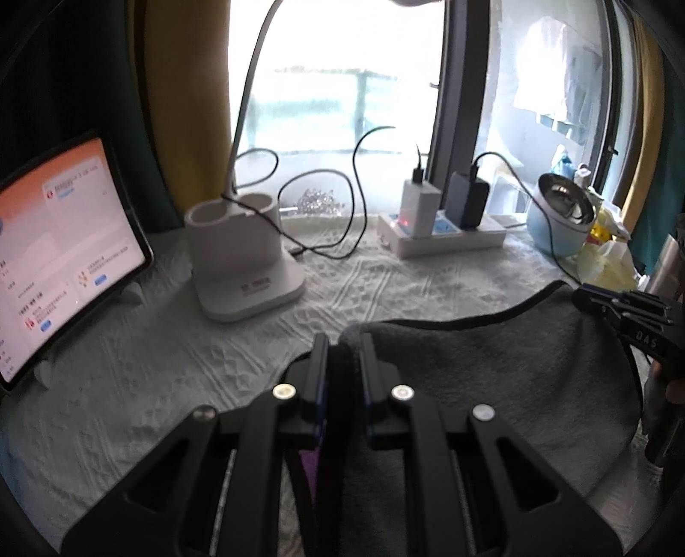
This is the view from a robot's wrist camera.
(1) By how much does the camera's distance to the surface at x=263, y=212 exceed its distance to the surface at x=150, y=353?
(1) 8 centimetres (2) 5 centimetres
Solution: (2) 5 centimetres
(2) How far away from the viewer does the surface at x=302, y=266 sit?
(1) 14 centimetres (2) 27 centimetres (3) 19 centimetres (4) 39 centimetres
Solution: (2) 27 centimetres
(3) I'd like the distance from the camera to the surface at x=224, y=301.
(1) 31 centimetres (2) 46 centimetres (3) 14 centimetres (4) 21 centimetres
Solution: (4) 21 centimetres
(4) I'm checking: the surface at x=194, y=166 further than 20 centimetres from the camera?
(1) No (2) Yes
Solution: (2) Yes
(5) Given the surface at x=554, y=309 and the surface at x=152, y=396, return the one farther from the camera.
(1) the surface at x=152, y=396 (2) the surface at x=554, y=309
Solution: (2) the surface at x=554, y=309
